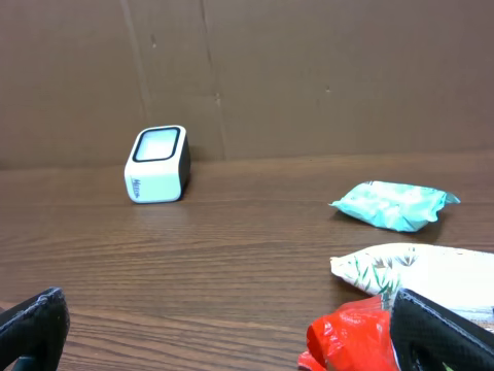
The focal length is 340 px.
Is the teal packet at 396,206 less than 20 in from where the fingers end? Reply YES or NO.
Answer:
YES
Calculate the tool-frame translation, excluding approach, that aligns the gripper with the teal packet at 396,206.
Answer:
right: 7.8 in, down: 4.6 in
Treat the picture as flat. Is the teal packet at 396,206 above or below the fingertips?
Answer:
above
